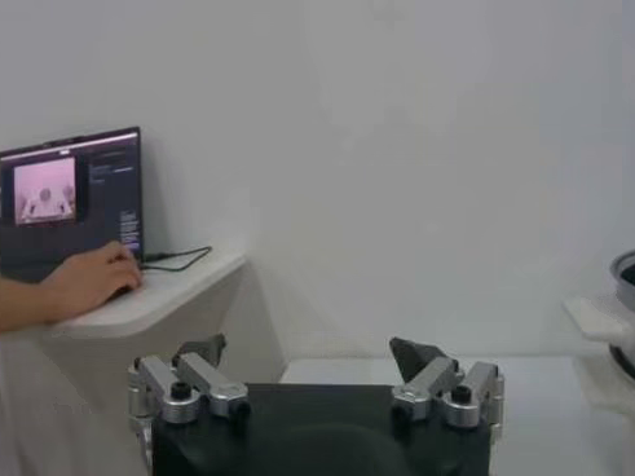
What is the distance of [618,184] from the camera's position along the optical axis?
642mm

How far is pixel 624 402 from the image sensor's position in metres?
0.346

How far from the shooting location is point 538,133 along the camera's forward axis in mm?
656

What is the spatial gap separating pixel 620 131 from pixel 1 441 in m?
1.285

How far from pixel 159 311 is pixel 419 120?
1.595ft

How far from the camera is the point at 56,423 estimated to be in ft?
3.124

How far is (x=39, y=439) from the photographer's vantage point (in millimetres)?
972

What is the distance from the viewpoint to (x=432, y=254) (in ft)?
2.341

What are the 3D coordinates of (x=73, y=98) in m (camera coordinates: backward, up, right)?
(-0.828, 0.281, -0.494)

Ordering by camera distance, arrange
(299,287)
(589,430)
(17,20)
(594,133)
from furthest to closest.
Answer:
(17,20)
(299,287)
(594,133)
(589,430)

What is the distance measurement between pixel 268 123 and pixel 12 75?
0.582 m

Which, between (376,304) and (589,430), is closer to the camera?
(589,430)

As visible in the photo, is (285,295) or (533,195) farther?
(285,295)

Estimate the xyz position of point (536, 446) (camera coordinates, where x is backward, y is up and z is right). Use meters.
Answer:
(-0.494, -0.238, 0.248)

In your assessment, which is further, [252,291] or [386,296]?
[252,291]

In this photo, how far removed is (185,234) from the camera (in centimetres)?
81.0

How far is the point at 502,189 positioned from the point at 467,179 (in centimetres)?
5.4

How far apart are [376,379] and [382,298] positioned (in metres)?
0.137

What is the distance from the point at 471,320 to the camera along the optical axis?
71.4 centimetres

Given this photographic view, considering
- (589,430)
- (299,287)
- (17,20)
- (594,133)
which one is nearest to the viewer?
(589,430)

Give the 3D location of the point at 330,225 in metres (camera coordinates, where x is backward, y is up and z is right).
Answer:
(-0.745, 0.021, 0.021)

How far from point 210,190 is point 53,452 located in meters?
0.757

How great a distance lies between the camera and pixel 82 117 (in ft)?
2.719
